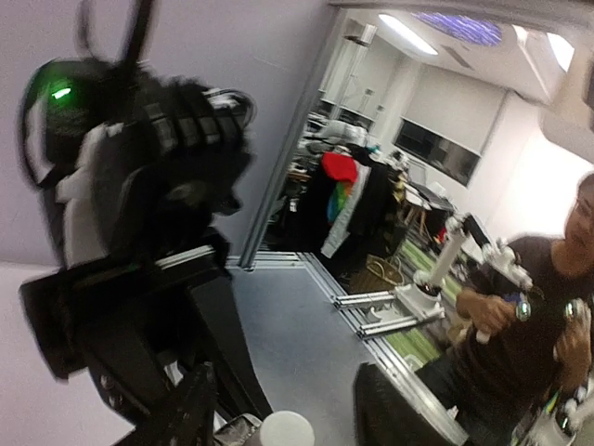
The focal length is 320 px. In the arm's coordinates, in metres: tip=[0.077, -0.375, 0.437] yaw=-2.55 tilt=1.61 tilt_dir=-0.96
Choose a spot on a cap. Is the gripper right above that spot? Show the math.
Cap: at (284, 428)
Spot straight below the gripper: (268, 412)
Offset right in the picture ≈ -0.003 m
Offset up in the picture ≈ -0.022 m
Picture right, in the arm's axes = (cos(yaw), sin(yaw)) = (cos(-2.55), sin(-2.55)) = (-0.830, -0.558)
Picture up, in the arm's axes = (-sin(yaw), cos(yaw)) = (0.558, -0.830)
Move = offset right * picture right + offset up * picture up = -0.003 * (-0.830, -0.558) + (-0.022) * (0.558, -0.830) = (-0.010, 0.020) m
New position = tip + move = (0.077, -0.375) + (-0.010, 0.020) = (0.067, -0.355) m
Length of the move = sqrt((-0.010)^2 + 0.020^2) = 0.022 m
Lined up (within 0.02 m)? 0.022 >= 0.02, so no
